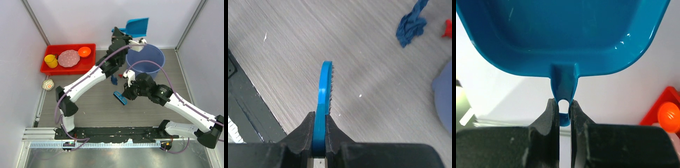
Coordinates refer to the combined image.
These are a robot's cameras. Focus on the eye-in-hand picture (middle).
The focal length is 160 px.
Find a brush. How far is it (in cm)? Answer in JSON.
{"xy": [325, 87], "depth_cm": 15.8}
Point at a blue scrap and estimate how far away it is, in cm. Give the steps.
Location: (411, 22)
Edges: (405, 14), (423, 30)
Size in pixels = sqrt((423 - 405)^2 + (30 - 14)^2) = 24 px
Actual size: about 4.9 cm
Depth = focal length * actual size / size in pixels = 160 * 4.9 / 24 = 32.7 cm
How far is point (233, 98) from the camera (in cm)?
41.0
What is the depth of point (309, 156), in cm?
8.6
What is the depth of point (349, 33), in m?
0.359
